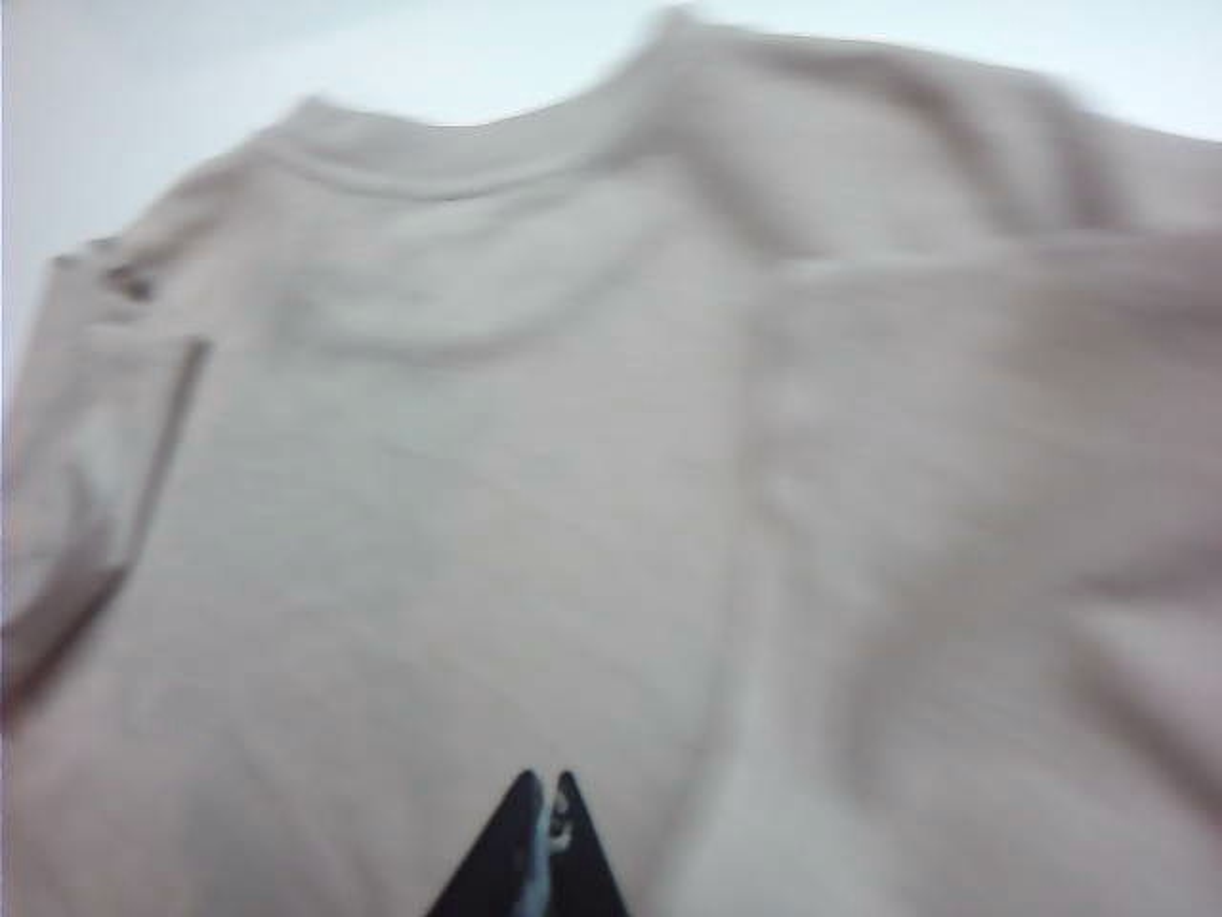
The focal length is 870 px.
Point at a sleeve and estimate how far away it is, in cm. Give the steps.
Location: (104, 386)
Opposite edges: (13, 686), (137, 277)
Size in pixels = sqrt((137 - 13)**2 + (686 - 277)**2) = 427 px
Physical size ~ 17.6 cm
Depth = focal length * physical size / size in pixels = 870 * 17.6 / 427 = 35.9 cm
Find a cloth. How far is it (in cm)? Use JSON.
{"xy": [646, 434], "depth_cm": 23.7}
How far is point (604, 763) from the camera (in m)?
0.225
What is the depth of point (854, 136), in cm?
22.2
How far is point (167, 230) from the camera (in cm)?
34.3
